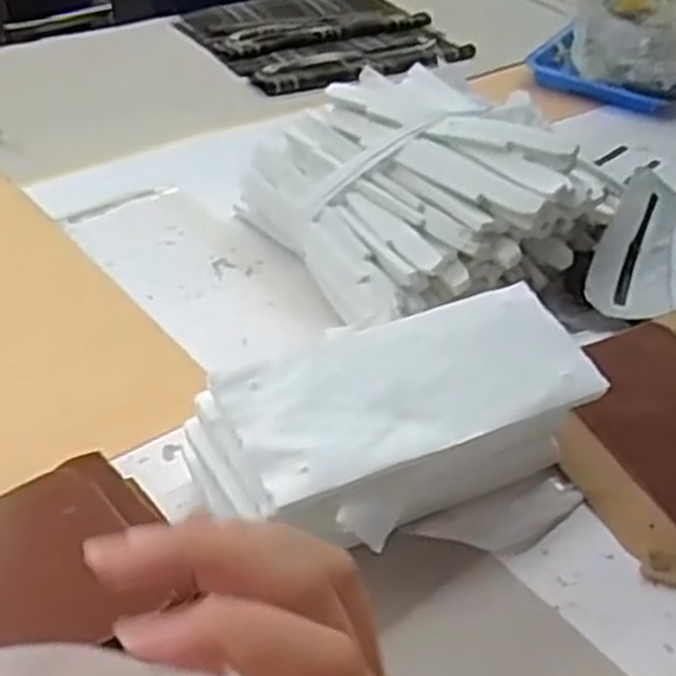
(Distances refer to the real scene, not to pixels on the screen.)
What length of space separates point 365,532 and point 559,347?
0.647ft

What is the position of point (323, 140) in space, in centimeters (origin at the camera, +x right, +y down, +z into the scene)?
(-1.4, -18.9, 86.6)

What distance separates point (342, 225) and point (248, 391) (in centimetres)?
27.2

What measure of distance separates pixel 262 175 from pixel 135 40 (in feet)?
1.70

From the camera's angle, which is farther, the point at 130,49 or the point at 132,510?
the point at 130,49

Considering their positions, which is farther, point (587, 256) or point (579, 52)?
point (579, 52)

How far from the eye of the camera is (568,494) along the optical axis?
2.144 ft

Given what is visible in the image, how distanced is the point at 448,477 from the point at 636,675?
0.17 meters

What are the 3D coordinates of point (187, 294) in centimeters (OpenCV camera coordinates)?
(-14.0, -4.0, 83.2)

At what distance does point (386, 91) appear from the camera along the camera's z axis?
862 millimetres

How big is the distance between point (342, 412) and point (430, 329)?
3.93 inches

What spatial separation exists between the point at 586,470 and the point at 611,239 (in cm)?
27.6

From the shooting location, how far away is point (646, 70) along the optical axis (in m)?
1.19

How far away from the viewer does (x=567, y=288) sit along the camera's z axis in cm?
83.9

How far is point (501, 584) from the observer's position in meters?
0.59

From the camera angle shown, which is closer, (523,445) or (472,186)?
(523,445)

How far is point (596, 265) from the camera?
842 millimetres

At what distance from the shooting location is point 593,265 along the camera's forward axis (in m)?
0.84

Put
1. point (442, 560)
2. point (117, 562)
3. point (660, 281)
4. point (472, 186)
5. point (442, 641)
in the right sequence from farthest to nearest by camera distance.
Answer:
point (660, 281), point (472, 186), point (442, 560), point (442, 641), point (117, 562)

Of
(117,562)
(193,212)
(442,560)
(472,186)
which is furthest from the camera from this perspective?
(193,212)

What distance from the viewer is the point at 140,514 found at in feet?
1.98

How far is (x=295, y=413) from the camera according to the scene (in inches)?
22.40

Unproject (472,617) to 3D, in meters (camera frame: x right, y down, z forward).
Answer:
(0.085, 0.177, 0.555)
